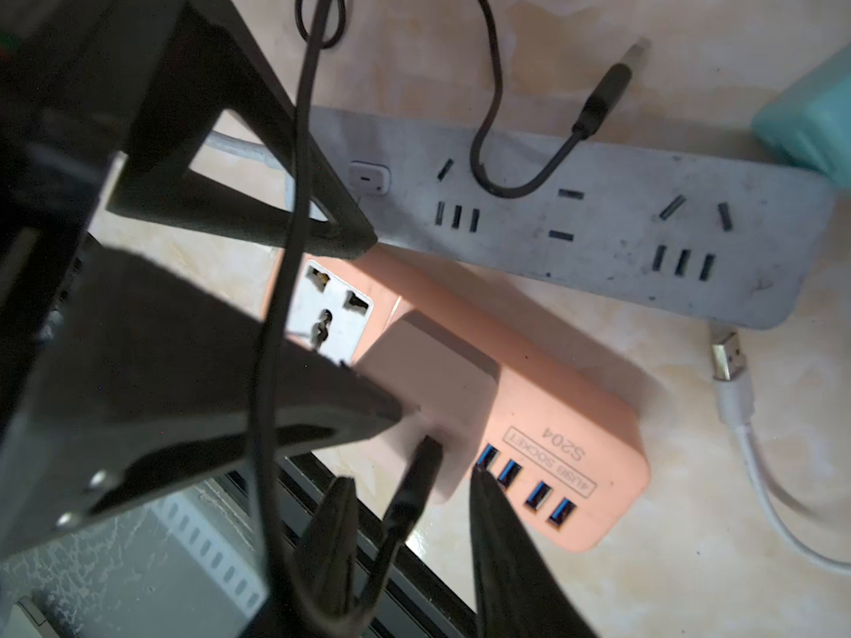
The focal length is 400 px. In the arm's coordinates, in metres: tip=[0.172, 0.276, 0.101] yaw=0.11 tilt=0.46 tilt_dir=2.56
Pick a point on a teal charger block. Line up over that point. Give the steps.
Teal charger block: pixel (847, 139)
Going straight down, the gripper lands at: (414, 501)
Gap right in the picture ≈ 0.091 m
Gap up in the picture ≈ 0.080 m
Picture right, in the arm's axes = (cos(yaw), sin(yaw)) = (cos(0.11), sin(0.11)) = (0.994, 0.110)
Picture up, in the arm's axes = (-sin(yaw), cos(yaw)) = (-0.110, 0.994)
Move = gap right × picture right + gap up × picture up = 0.091 × (0.994, 0.110) + 0.080 × (-0.110, 0.994) = (0.082, 0.090) m
Goal = tip + move = (0.172, 0.276) + (0.082, 0.090) = (0.254, 0.366) m
Distance to move = √(0.082² + 0.090²) = 0.122 m
Lined up before moving (within 0.02 m)? 0.122 ≥ 0.02, so no
